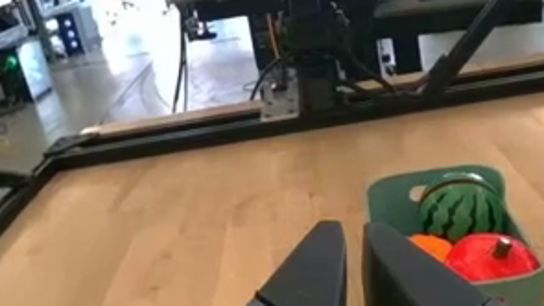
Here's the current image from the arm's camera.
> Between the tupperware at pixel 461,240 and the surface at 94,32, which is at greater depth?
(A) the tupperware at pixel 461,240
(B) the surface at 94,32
(B)
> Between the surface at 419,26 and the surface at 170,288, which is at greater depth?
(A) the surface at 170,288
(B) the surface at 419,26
(B)
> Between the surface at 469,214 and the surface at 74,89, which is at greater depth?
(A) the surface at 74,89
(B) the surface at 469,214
(A)
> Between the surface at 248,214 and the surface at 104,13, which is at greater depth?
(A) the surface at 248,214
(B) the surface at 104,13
(B)
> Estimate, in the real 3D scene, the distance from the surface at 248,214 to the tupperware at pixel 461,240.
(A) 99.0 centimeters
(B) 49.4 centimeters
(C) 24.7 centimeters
(C)
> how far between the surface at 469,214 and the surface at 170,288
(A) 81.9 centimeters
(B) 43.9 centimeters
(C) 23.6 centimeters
(C)
